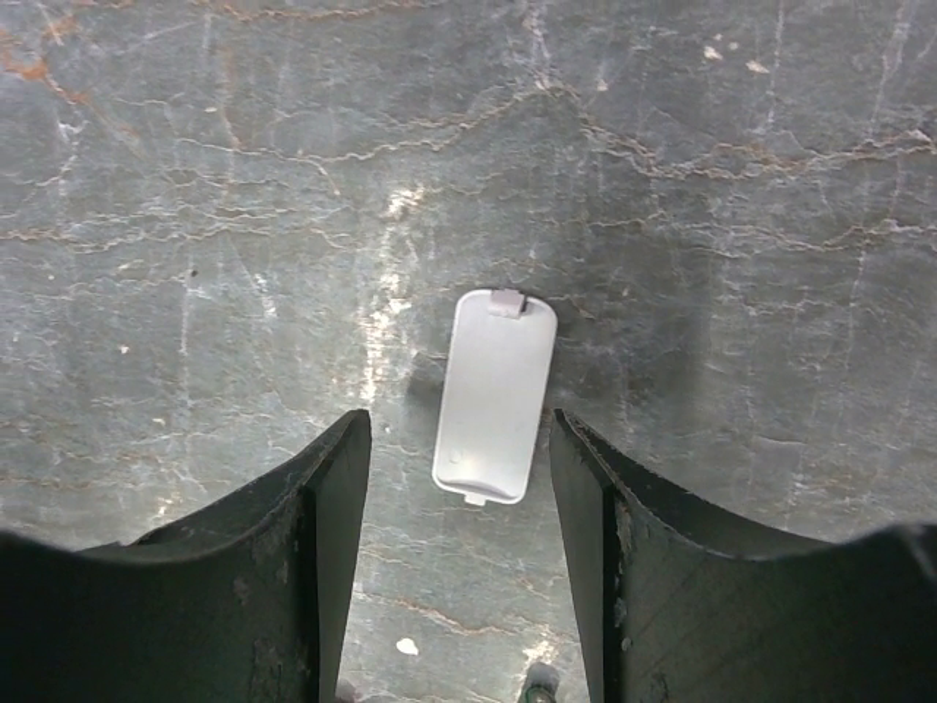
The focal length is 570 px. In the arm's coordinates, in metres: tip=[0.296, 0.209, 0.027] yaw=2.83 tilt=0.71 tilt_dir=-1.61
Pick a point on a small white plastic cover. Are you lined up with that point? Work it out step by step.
Small white plastic cover: at (502, 328)
Where the gripper would land if lowered straight down: (470, 405)
Offset right in the image ≈ 0.010 m
Offset up in the image ≈ 0.023 m
Image right, in the arm's axes = (cos(yaw), sin(yaw)) = (cos(2.83), sin(2.83)) = (-0.952, 0.307)
Image up, in the arm's axes = (-sin(yaw), cos(yaw)) = (-0.307, -0.952)
Move = offset right × image right + offset up × image up = 0.010 × (-0.952, 0.307) + 0.023 × (-0.307, -0.952) = (-0.017, -0.019) m
Target = tip + move = (0.296, 0.209) + (-0.017, -0.019) = (0.279, 0.190) m
Distance to move = √((-0.017)² + (-0.019)²) = 0.025 m
Lined up (within 0.02 m)? 0.025 ≥ 0.02, so no
